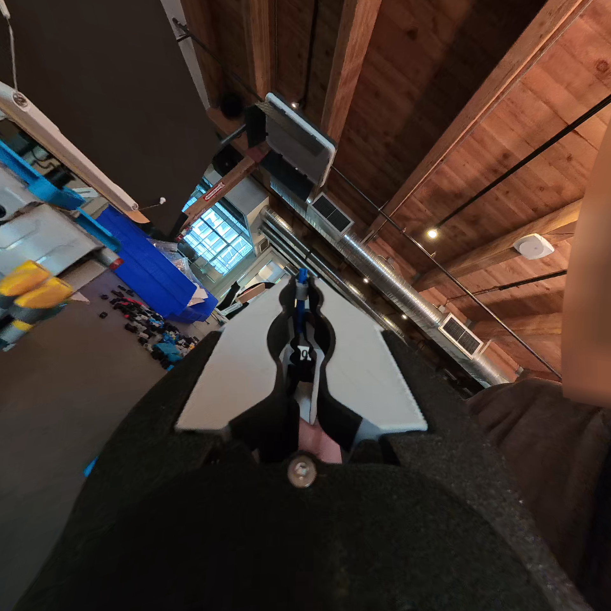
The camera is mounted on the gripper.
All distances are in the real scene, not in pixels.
Distance, the point at [379, 219] to the point at [42, 413]? Reply in plain English.
Answer:
Estimated: 3.95 m.
Estimate how far the point at [505, 45] lies from the point at [504, 487] in the physical scene. Reply in plain English.
Answer:
Looks like 2.94 m.
depth check: the point at [583, 36] vs the point at [508, 158], which is farther
Reply in plain English.
Answer:
The point at [508, 158] is the farther one.
distance from camera to the point at [505, 45]? Reply in plain English.
Answer:
Maybe 1.82 m.
Determine whether the point at [379, 219] or the point at [42, 413] is closer to the camera. Reply in plain English.
Answer:
The point at [42, 413], I think.
What's the depth to the point at [62, 179]? Reply in plain English.
Answer:
Its depth is about 0.11 m.
